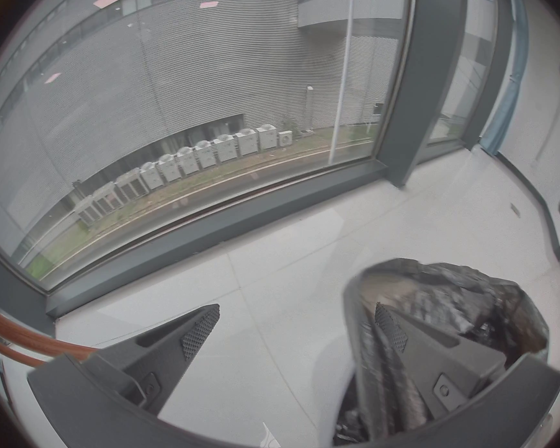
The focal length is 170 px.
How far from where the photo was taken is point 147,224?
415 millimetres

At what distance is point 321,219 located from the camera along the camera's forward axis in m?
0.487

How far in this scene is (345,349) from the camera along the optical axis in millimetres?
274

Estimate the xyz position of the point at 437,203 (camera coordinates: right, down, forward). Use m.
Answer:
(0.640, -0.088, 0.514)

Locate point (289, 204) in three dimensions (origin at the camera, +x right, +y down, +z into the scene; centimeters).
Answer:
(2.7, -5.6, 47.3)

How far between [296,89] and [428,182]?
28.07 inches

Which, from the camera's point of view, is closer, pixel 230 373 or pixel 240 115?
pixel 230 373

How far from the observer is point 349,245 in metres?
0.425

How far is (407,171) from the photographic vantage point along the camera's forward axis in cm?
50.7

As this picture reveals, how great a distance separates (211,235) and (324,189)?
0.352 metres

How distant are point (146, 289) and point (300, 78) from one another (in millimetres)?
657

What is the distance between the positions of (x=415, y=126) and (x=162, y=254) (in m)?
0.835

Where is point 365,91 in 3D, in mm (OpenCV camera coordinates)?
(258, -417, 401)

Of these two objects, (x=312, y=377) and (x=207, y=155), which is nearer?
(x=312, y=377)

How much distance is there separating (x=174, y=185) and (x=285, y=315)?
1.343ft

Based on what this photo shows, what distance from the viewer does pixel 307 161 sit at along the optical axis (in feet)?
1.752

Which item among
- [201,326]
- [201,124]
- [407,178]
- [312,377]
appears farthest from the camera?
[407,178]

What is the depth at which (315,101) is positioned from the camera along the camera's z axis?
383mm

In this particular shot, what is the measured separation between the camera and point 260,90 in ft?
1.027

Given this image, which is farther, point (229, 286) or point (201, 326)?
point (229, 286)

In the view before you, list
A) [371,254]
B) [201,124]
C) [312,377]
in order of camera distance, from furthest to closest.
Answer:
1. [371,254]
2. [201,124]
3. [312,377]

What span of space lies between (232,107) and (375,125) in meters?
0.514

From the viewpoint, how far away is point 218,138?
35.8 cm
